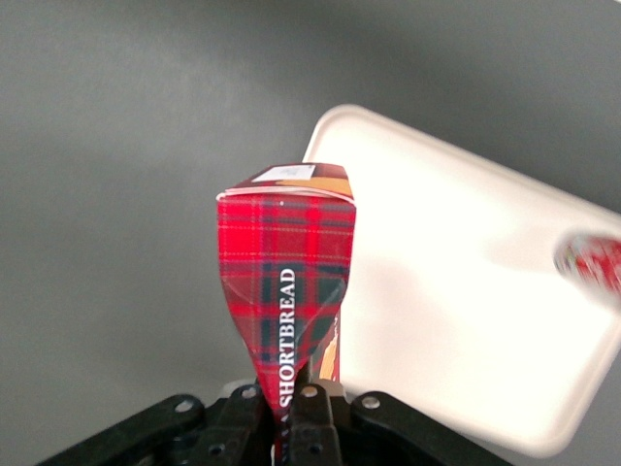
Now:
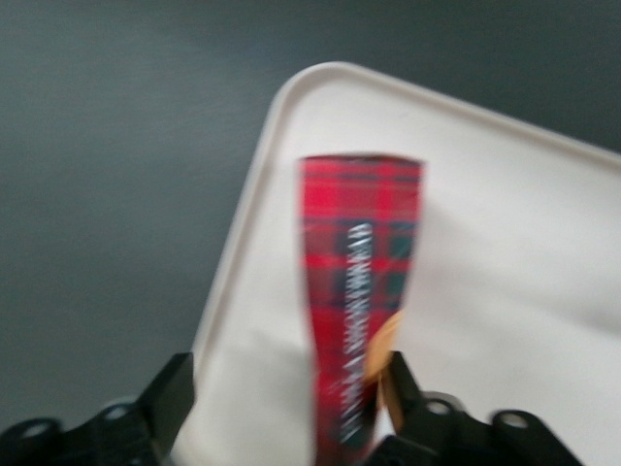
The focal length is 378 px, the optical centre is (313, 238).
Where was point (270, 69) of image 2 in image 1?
[308, 108]
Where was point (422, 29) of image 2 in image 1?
[401, 91]
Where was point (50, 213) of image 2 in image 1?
[158, 191]
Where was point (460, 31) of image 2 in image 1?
[422, 94]
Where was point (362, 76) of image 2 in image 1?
[364, 117]
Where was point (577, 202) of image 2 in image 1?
[483, 197]
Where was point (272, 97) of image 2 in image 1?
[309, 125]
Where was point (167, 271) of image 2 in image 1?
hidden
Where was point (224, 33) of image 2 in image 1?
[281, 83]
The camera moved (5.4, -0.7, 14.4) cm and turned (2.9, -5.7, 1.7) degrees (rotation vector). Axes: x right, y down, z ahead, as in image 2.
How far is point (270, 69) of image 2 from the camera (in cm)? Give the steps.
Match in image 1: (308, 108)
Lens distortion: small
Without the rotation = (308, 108) rotated by (-2.9, 5.7, -1.7) degrees = (342, 128)
Disparity in x = 342 - 270 = 72 px
Pixels from centre = 342 - 313 = 29 px
Depth = (focal length * move right - pixels from centre * move ahead) / disparity = (378 * 5.4 - 29 * 14.4) / 72 = (2041.2 - 417.6) / 72 = 1623.6 / 72 = 22.5 cm
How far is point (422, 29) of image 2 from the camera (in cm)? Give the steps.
Match in image 1: (401, 91)
Lens distortion: small
Without the rotation = (401, 91) rotated by (-2.9, 5.7, -1.7) degrees = (435, 106)
Disparity in y = 106 - 29 = 77 px
Pixels from centre = 106 - 238 = -132 px
Depth = (focal length * move down - pixels from centre * move ahead) / disparity = (378 * (-0.7) - (-132) * 14.4) / 77 = (-264.6 - (-1900.8)) / 77 = 1636.2 / 77 = 21.2 cm
